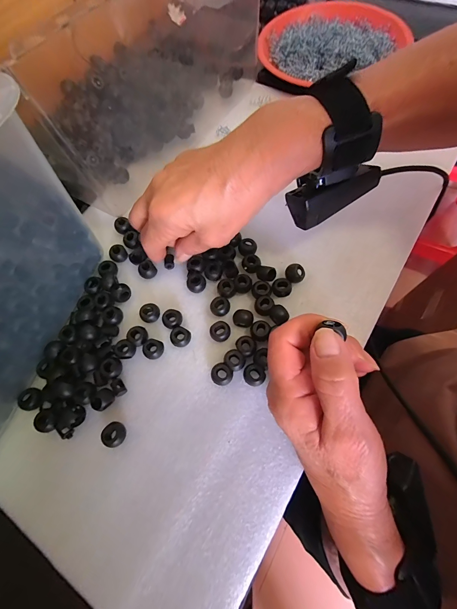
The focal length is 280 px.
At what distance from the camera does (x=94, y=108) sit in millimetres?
378

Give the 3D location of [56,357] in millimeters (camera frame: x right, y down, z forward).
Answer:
(-165, 51, 268)

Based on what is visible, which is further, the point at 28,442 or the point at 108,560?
the point at 28,442

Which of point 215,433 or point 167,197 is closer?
point 167,197

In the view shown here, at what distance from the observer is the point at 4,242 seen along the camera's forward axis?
7.65 inches

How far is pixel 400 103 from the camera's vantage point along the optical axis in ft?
0.601

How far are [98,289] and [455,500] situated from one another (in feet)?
1.277

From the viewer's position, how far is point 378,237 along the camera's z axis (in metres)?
0.306

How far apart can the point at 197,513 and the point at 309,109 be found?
30.2 cm

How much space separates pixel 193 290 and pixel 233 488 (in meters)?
0.173

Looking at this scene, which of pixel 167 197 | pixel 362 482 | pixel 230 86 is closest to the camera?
pixel 362 482

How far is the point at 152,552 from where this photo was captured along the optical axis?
0.216 meters

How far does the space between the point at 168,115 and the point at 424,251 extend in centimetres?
142.4

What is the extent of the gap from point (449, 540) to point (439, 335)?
1.004 ft

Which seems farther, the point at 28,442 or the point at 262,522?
the point at 28,442

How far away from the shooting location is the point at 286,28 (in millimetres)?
465

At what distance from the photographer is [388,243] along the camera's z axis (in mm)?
303

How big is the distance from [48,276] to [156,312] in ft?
0.313

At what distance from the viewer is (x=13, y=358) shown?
0.775 feet

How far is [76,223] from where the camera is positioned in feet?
0.827

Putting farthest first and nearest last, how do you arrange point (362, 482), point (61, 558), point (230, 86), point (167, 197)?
point (230, 86)
point (61, 558)
point (167, 197)
point (362, 482)

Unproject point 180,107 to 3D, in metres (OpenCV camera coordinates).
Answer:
(-0.067, -0.276, 0.392)

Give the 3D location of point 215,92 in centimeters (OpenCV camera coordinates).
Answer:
(-1.9, -31.3, 41.4)
